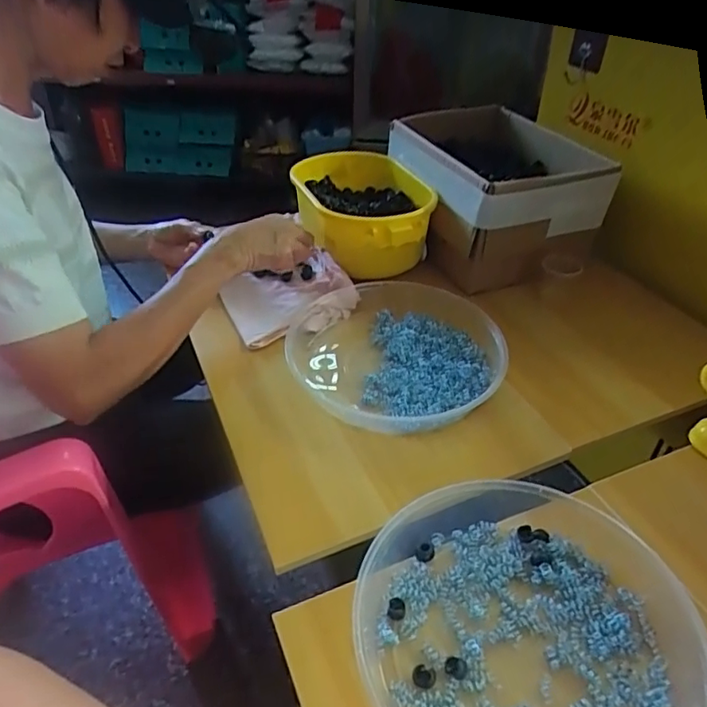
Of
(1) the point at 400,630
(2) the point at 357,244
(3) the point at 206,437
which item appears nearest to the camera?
(1) the point at 400,630

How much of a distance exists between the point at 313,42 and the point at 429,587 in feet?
5.51

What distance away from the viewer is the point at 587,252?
0.73 metres

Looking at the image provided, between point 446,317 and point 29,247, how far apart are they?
42.8 cm

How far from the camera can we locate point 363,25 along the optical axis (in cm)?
164.3

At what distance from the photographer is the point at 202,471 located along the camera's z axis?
2.508 feet

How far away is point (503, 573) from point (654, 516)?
0.537ft

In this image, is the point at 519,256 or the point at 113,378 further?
the point at 519,256

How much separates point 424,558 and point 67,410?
0.36 m

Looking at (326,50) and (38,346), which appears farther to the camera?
(326,50)

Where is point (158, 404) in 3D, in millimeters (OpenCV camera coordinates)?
(-261, 68, 755)

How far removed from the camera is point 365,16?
162.5 centimetres

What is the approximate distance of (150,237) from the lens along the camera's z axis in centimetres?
75.0

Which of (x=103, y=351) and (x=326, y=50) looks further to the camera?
(x=326, y=50)

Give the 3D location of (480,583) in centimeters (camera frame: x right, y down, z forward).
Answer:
(9.7, 17.6, 43.2)

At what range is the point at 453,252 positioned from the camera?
72.6 centimetres

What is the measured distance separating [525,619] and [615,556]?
0.286 feet

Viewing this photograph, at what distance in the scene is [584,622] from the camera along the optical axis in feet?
1.33

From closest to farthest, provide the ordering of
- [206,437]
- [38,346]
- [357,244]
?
[38,346] → [357,244] → [206,437]

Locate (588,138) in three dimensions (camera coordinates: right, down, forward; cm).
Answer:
(35.0, -32.0, 83.8)

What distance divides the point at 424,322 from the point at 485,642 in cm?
35.2

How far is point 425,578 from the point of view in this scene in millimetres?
433

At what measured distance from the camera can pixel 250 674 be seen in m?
0.89
